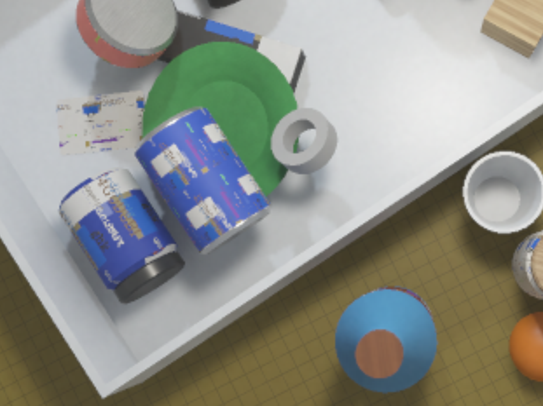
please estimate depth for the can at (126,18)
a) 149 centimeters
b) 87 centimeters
b
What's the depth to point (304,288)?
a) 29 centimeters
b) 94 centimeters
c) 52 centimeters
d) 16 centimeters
b
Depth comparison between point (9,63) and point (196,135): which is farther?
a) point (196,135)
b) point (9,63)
b
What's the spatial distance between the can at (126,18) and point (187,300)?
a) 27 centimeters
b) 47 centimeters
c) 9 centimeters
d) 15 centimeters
a
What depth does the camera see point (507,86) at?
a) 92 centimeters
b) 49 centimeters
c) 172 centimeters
a
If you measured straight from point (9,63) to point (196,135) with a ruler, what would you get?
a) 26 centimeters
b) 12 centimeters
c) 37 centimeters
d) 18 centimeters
a
